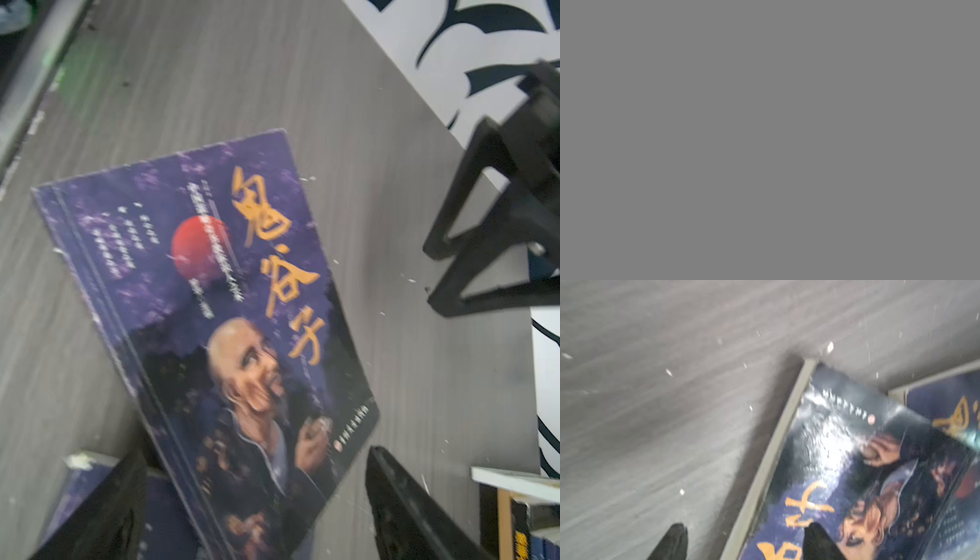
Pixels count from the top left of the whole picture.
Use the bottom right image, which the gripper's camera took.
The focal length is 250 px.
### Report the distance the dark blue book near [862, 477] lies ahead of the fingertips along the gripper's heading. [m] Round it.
0.07 m along the approach axis.

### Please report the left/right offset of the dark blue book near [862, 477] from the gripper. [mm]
About 83 mm right.

